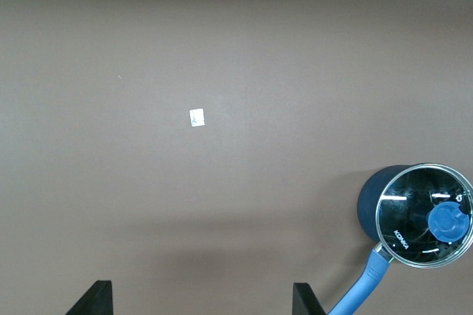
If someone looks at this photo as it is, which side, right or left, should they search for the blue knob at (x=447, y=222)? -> Right
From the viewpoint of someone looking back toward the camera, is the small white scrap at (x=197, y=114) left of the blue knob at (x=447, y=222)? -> No
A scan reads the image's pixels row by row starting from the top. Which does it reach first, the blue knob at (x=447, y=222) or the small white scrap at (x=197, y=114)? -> The small white scrap
